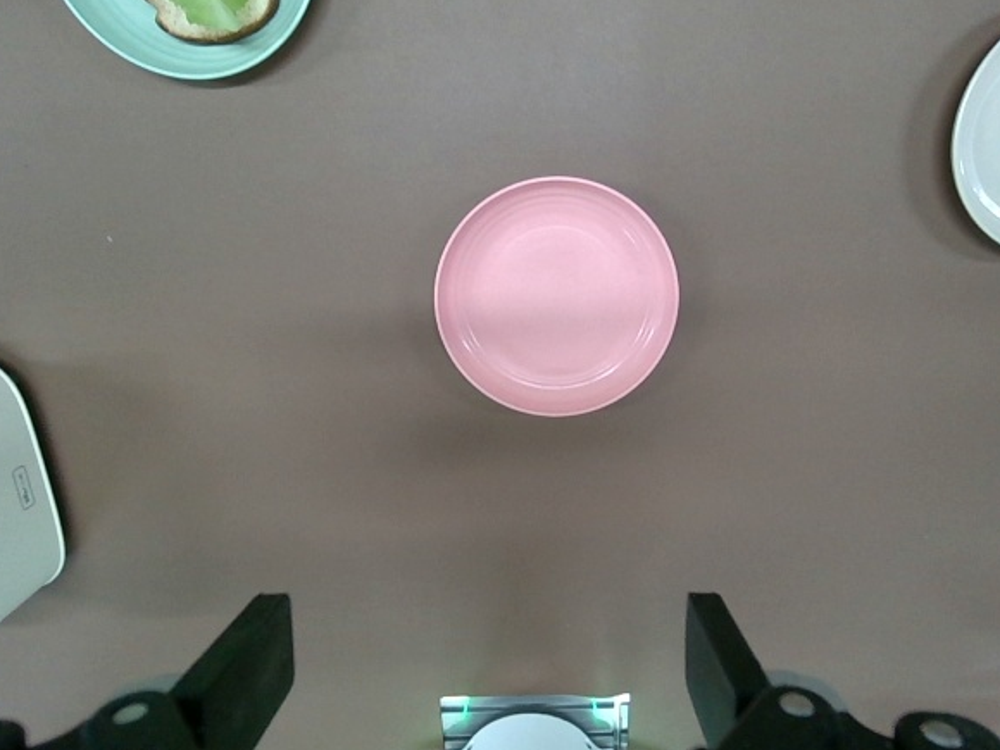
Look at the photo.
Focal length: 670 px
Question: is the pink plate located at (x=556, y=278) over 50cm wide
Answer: no

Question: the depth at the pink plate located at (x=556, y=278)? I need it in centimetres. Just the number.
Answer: 56

